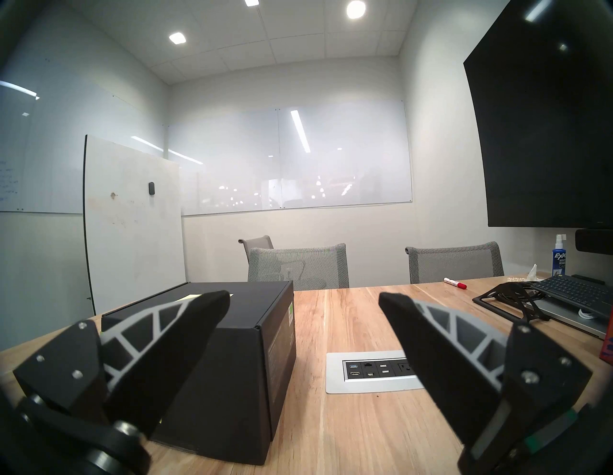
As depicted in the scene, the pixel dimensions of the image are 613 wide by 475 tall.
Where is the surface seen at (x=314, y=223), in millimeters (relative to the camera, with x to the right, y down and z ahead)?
(130, -92, 2645)

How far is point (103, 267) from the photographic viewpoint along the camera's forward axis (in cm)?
161.5

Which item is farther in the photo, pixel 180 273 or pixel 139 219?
pixel 180 273

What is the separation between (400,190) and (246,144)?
187.7 cm

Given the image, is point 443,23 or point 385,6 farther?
point 385,6

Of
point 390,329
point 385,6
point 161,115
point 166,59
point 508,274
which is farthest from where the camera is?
point 161,115

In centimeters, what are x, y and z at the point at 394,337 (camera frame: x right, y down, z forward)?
(20.3, 23.7, 49.2)

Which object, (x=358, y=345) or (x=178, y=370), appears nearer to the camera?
(x=178, y=370)

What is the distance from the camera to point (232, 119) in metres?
2.743

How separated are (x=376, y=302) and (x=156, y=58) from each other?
3306mm

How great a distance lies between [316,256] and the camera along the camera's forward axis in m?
1.039

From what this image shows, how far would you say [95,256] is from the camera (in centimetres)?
155.0

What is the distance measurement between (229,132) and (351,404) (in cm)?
299.8

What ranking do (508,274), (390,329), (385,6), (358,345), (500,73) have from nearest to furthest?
1. (358,345)
2. (390,329)
3. (500,73)
4. (508,274)
5. (385,6)

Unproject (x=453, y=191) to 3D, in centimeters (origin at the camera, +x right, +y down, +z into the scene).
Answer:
(113.0, -30.0, 165.7)

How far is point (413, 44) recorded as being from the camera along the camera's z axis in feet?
6.533

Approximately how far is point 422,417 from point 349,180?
2510 mm

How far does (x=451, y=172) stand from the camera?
166.9cm

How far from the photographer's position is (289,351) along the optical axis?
37.1cm

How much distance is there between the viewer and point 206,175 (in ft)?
9.123

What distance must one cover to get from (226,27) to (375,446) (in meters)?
3.014

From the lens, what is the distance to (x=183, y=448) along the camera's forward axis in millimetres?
210

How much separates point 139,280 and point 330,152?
92.89 inches
